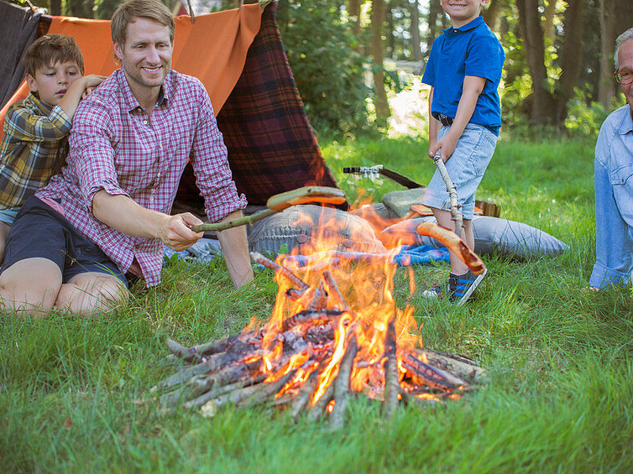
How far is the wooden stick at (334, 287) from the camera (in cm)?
231.6
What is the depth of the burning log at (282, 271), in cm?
233.8
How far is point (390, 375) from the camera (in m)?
1.900
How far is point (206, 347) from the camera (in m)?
2.096
